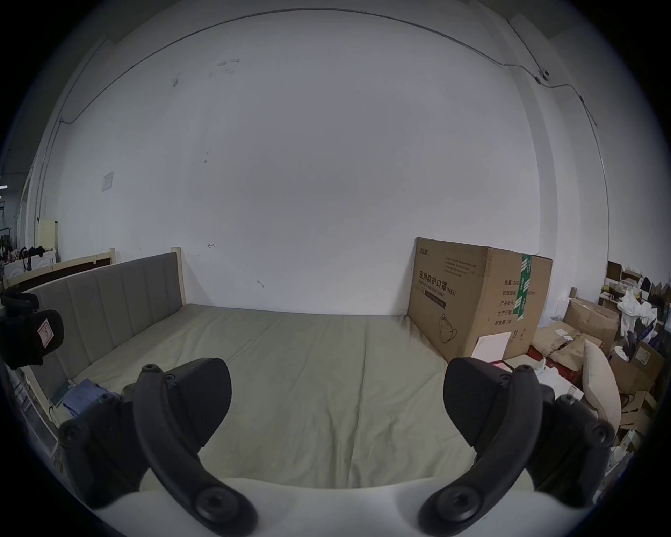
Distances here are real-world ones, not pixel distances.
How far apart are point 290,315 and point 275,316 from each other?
0.089 meters

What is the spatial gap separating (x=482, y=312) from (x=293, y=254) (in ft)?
3.150

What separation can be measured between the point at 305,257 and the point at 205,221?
26.78 inches

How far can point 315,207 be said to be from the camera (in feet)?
3.485

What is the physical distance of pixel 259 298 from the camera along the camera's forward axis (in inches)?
44.76

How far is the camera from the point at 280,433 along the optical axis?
37.0 centimetres

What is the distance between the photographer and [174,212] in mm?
1009

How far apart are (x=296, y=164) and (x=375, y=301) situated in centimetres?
93.0

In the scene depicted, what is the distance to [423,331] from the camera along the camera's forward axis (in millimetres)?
960

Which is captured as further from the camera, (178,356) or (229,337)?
(229,337)

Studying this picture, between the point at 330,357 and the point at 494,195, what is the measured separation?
147.7 cm

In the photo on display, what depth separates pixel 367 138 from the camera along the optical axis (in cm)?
99.4

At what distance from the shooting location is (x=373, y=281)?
1.154 metres

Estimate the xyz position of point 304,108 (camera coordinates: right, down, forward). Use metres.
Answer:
(-0.187, -0.969, 0.941)

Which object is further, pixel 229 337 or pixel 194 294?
pixel 194 294

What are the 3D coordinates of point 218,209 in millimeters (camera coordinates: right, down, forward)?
(-706, -359, 1030)

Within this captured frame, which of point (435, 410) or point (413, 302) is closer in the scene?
point (435, 410)

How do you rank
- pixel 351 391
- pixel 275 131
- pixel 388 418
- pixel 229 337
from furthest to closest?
pixel 275 131, pixel 229 337, pixel 351 391, pixel 388 418

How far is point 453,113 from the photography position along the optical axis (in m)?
0.947

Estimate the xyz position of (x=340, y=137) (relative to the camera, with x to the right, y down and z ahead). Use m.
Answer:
(0.028, -0.762, 0.989)

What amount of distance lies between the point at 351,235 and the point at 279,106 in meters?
0.940

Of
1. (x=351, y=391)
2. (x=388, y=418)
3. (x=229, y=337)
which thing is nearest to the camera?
(x=388, y=418)

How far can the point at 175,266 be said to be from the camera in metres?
1.000
